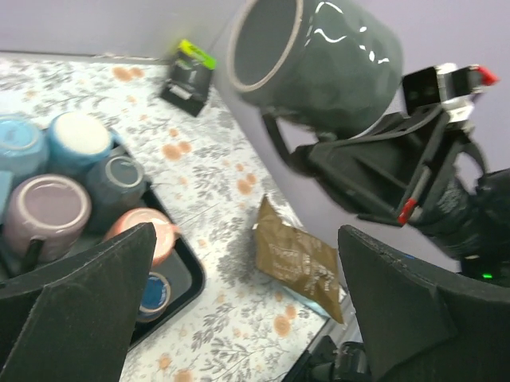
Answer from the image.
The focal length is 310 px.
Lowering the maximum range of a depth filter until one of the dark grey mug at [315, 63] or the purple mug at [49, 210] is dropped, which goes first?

the purple mug

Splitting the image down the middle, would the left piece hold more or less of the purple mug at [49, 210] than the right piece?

more

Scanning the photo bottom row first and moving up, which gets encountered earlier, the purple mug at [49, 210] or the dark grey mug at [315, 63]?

the purple mug

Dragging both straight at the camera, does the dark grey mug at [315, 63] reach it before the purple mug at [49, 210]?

yes

